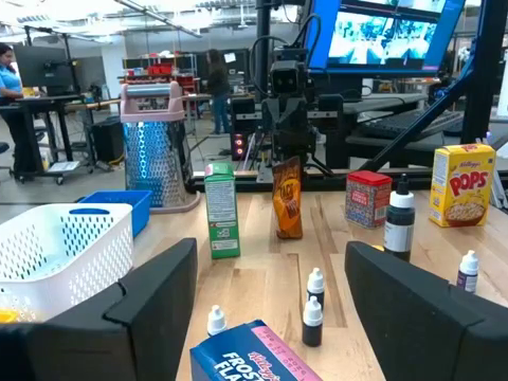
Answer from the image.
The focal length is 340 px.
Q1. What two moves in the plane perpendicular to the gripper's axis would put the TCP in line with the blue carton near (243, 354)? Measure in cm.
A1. left 0.9; down 7.0

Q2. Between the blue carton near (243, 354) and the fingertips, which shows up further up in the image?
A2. the fingertips

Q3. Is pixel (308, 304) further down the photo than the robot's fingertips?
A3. yes

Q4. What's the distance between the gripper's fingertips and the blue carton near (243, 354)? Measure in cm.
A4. 7.6

